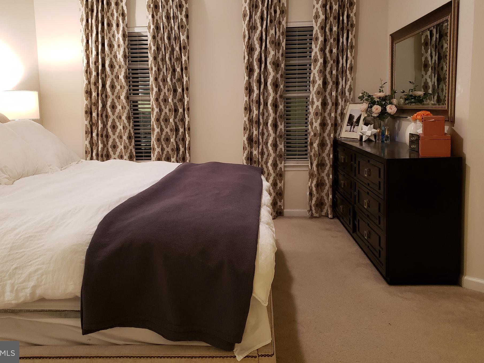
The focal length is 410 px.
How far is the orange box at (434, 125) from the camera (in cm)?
277.7
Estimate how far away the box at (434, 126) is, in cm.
277.7
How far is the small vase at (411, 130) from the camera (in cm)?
326.8
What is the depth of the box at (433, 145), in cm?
277.5
